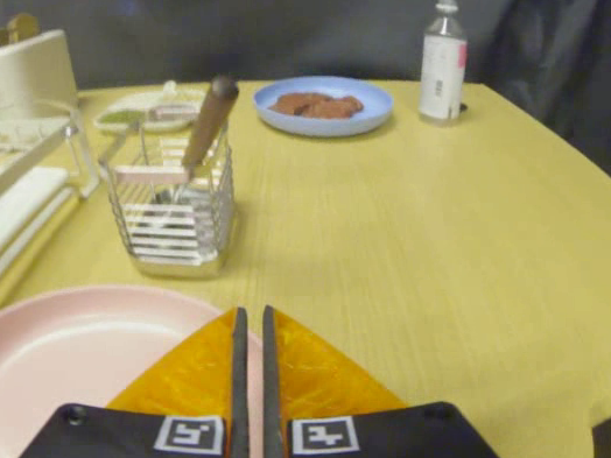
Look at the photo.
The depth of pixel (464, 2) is 61.9 cm.
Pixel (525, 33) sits 63.6 cm from the camera.
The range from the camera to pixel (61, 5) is 63.5 cm.
